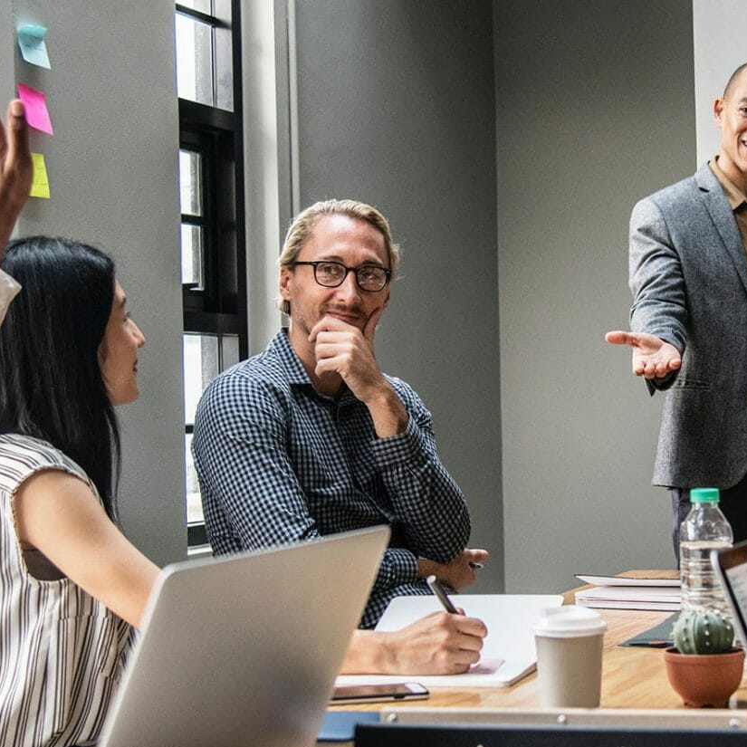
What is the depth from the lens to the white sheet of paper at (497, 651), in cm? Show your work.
Edge pixels: (336, 682), (562, 599)
Actual span across the line of sight ≈ 32.3 cm
Span in the image = √((562 − 336)² + (682 − 599)²) = 241 px
Focal length ≈ 1370 px
Depth = focal length × actual span / span in the image = 1370 × 32.3 / 241 = 183.6 cm
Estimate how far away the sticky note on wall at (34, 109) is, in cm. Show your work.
Edge pixels: (18, 84), (52, 134)
Actual span across the line of sight ≈ 12.3 cm
Span in the image = √((52 − 18)² + (134 − 84)²) = 60 px
Depth = focal length × actual span / span in the image = 1370 × 12.3 / 60 = 280.9 cm
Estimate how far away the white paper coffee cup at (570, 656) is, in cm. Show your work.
Edge pixels: (570, 605), (570, 709)
Actual span across the line of sight ≈ 10.4 cm
Span in the image = 709 − 605 = 104 px
Depth = focal length × actual span / span in the image = 1370 × 10.4 / 104 = 137.0 cm
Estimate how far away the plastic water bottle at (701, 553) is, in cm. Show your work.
Edge pixels: (705, 487), (705, 612)
Actual span across the line of sight ≈ 17.3 cm
Span in the image = 612 − 487 = 125 px
Depth = focal length × actual span / span in the image = 1370 × 17.3 / 125 = 189.6 cm
